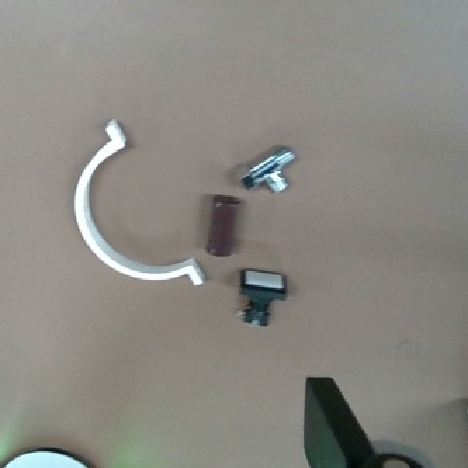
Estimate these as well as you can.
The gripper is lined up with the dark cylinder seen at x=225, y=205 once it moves 5.8 centimeters to the right and 2.2 centimeters up.
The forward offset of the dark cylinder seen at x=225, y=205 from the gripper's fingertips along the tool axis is 40.7 centimeters.
